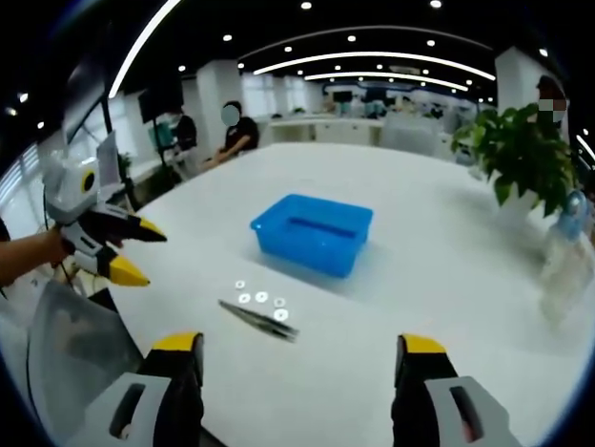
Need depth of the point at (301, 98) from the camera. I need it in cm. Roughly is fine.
523 cm.
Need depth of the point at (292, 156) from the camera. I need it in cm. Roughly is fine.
88 cm.
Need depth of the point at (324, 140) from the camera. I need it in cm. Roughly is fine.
262 cm.
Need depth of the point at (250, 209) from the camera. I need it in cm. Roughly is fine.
48 cm.
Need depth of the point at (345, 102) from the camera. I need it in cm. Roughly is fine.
418 cm.
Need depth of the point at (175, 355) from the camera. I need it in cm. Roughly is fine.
9 cm.
